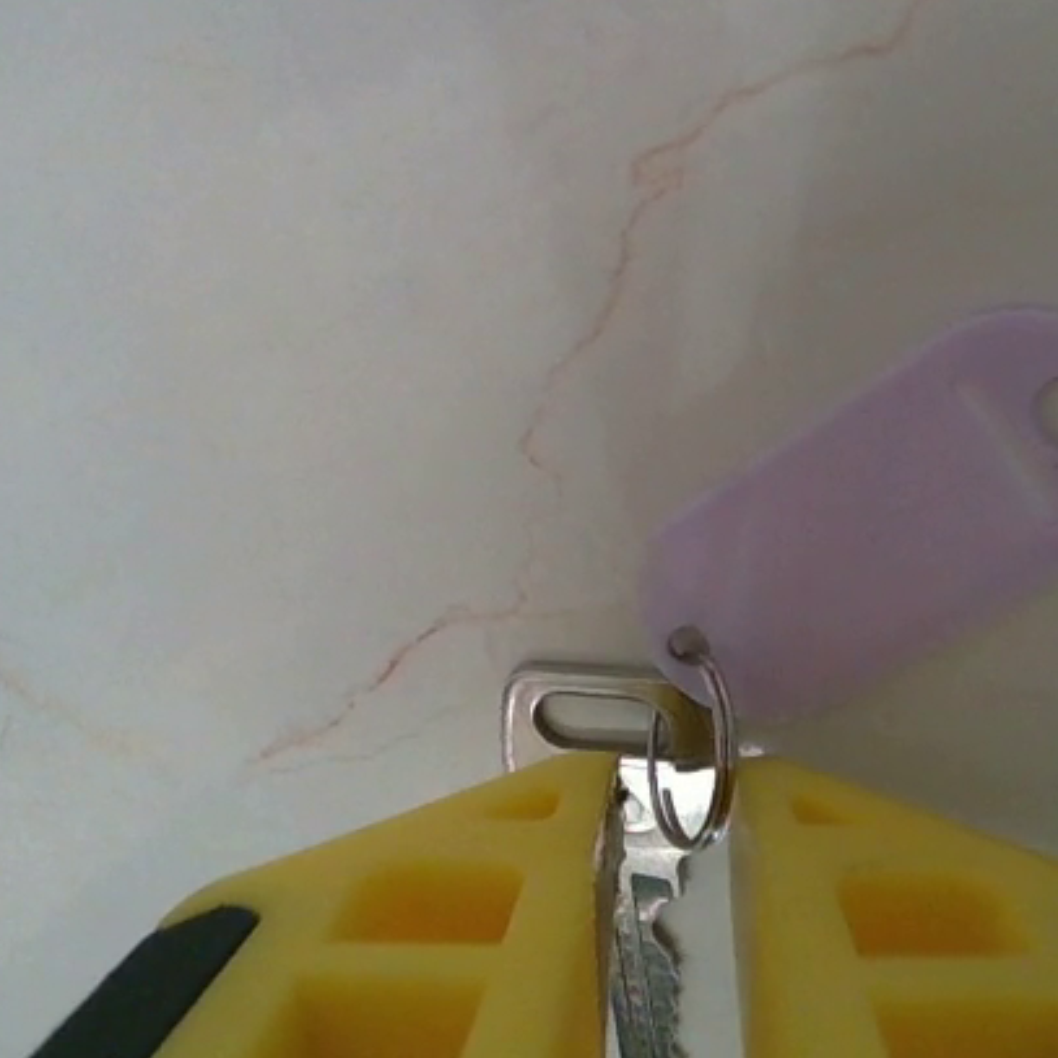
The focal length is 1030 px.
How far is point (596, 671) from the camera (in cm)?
10.2
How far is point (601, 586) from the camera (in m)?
0.10
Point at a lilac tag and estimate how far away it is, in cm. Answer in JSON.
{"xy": [916, 521], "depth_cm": 8.8}
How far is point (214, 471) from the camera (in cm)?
10.9
